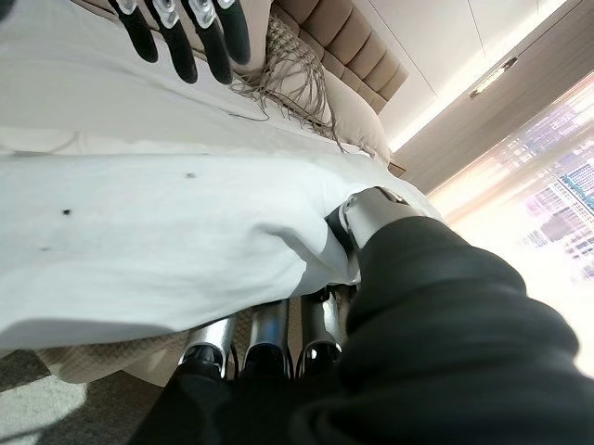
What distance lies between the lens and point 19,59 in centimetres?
43.6

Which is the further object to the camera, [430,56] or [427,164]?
[427,164]

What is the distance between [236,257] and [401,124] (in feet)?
9.158

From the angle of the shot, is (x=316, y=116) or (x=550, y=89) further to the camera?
(x=550, y=89)

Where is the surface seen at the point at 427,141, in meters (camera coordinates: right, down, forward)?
(1.243, -0.816, 2.718)

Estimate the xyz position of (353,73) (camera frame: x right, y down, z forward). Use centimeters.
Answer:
(31.5, -85.1, 158.6)

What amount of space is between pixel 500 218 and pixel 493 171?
40.8 cm

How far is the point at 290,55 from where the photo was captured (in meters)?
1.050

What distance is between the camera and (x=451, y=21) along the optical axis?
5.918 ft

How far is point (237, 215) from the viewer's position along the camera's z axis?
85 mm

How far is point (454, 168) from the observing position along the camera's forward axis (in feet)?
8.645

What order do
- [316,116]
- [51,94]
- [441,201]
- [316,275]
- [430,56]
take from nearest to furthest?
1. [316,275]
2. [51,94]
3. [316,116]
4. [430,56]
5. [441,201]

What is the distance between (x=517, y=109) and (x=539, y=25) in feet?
1.854

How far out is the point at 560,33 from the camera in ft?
6.386

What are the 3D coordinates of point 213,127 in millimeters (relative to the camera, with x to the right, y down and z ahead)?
(-191, -233, 666)

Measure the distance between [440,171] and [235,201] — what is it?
301.9 centimetres

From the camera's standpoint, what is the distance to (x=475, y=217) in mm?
2614

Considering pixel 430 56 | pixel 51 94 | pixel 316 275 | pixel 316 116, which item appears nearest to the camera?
pixel 316 275

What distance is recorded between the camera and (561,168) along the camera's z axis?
212.7cm

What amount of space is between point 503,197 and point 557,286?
2.718 ft

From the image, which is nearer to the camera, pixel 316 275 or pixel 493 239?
pixel 316 275

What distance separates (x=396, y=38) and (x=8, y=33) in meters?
1.889

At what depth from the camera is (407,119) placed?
2.516 m
